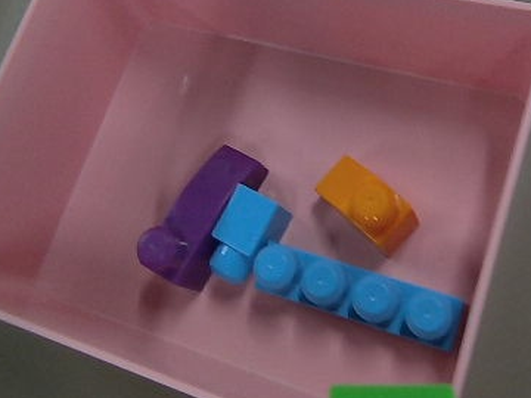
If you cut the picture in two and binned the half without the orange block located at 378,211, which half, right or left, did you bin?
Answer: left
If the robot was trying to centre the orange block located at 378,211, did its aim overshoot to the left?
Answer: yes
